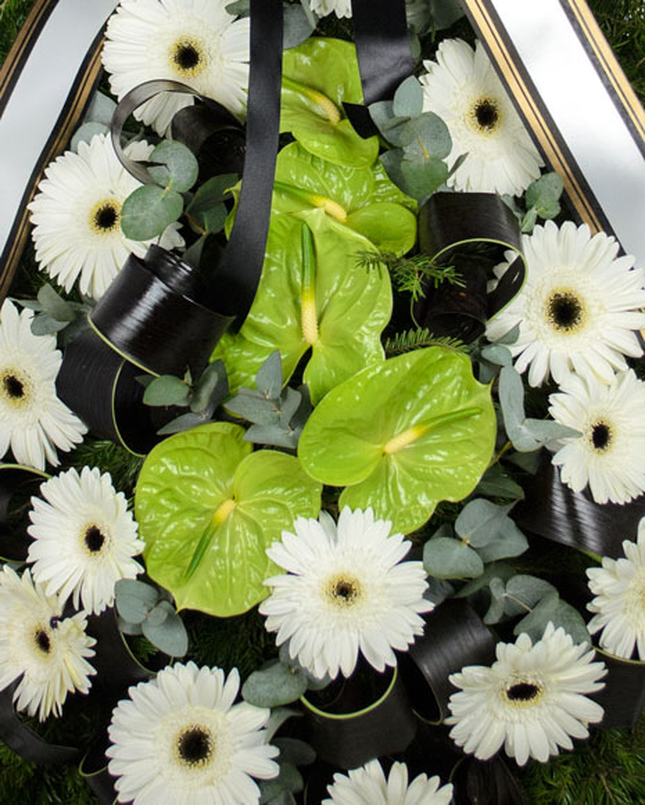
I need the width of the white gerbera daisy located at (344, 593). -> 10.2 centimetres.
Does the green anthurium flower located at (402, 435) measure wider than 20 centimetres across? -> No.
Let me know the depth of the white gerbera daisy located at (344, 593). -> 79.2 centimetres.
